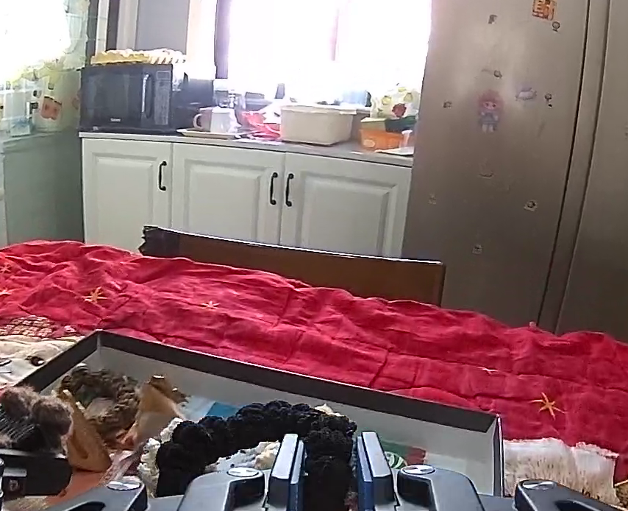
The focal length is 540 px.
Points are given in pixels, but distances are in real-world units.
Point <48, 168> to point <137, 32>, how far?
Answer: 75 cm
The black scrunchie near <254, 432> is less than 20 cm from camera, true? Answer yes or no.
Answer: Yes
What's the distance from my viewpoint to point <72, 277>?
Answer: 61 cm
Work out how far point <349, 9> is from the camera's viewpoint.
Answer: 210 cm
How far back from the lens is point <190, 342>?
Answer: 50 cm
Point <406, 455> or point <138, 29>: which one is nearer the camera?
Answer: Point <406, 455>
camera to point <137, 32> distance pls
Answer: 230 cm
